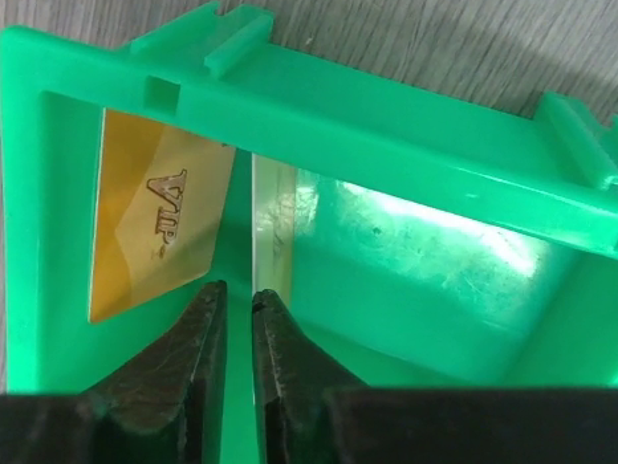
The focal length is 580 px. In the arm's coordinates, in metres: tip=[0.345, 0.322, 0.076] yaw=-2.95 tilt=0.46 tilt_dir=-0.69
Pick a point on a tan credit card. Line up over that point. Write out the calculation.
Tan credit card: at (165, 166)
Where the gripper would land: (292, 203)
Error right in the image ≈ -0.032 m
Error up in the image ≈ 0.022 m
Image right, in the arm's axes = (cos(yaw), sin(yaw)) = (cos(-2.95), sin(-2.95)) = (-0.982, -0.190)
Image up, in the arm's axes = (-sin(yaw), cos(yaw)) = (0.190, -0.982)
Move = error right × image right + error up × image up = -0.032 × (-0.982, -0.190) + 0.022 × (0.190, -0.982) = (0.036, -0.016) m
New position = tip + move = (0.345, 0.322) + (0.036, -0.016) = (0.381, 0.306) m
Distance to move = √(0.036² + (-0.016)²) = 0.039 m
Already lined up (within 0.02 m)? 0.039 ≥ 0.02, so no
